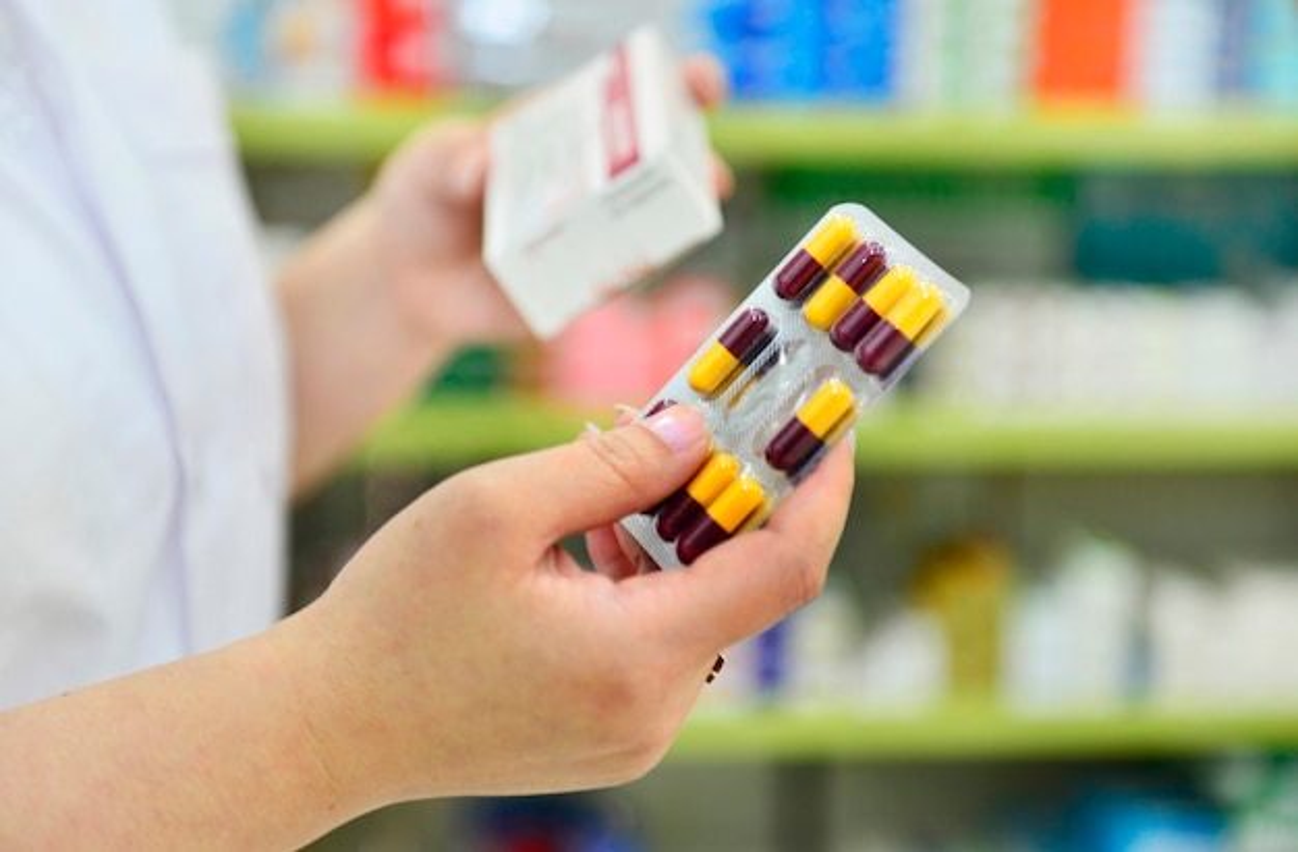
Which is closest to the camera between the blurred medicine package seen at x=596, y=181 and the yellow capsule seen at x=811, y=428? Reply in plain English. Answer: Comparing the blurred medicine package seen at x=596, y=181 with the yellow capsule seen at x=811, y=428, the nearer to the camera is the yellow capsule.
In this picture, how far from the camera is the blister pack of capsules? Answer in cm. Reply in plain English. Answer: The distance between the lens and the blister pack of capsules is 46.5 cm.
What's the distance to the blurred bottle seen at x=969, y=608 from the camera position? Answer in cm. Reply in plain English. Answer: The photo places the blurred bottle seen at x=969, y=608 at a depth of 124.4 cm.
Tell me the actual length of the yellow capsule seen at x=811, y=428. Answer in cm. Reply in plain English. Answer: The longest side of the yellow capsule seen at x=811, y=428 is approximately 2.3 cm.
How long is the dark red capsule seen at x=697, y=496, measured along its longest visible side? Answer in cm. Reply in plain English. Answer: The length of the dark red capsule seen at x=697, y=496 is about 2.3 cm.
